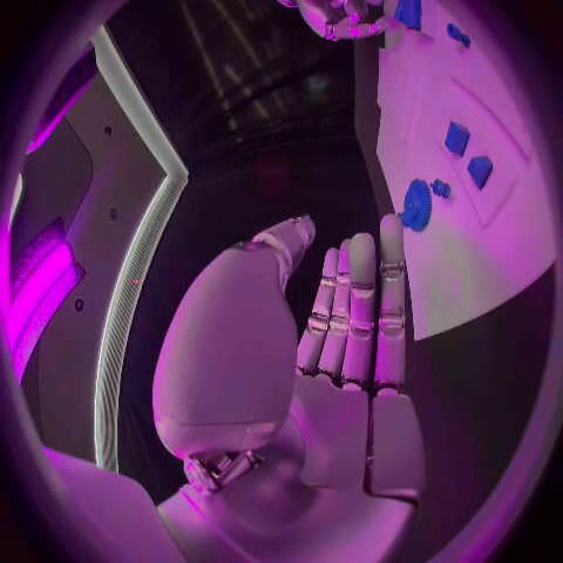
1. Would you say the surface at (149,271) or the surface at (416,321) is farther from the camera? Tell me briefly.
The more distant is the surface at (149,271).
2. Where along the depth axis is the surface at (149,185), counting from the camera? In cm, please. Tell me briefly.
Its depth is about 111.2cm.
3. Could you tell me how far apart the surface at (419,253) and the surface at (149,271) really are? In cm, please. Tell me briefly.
approx 169.8cm
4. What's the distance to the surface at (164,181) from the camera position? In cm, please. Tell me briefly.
Somewhere near 127.4cm.
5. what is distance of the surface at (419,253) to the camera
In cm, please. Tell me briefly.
Depth: 18.8cm.
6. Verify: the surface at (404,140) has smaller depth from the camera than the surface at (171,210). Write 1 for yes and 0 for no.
1
